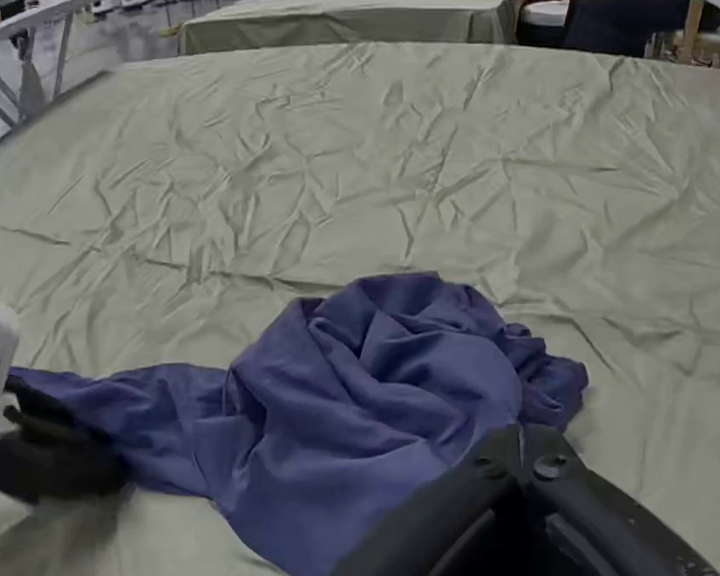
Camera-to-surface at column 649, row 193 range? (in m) 0.433
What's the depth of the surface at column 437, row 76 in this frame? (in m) 0.750
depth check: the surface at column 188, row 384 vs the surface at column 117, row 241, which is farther surface at column 117, row 241
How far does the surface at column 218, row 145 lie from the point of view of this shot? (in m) 0.652
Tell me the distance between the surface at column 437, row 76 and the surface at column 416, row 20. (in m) 0.679
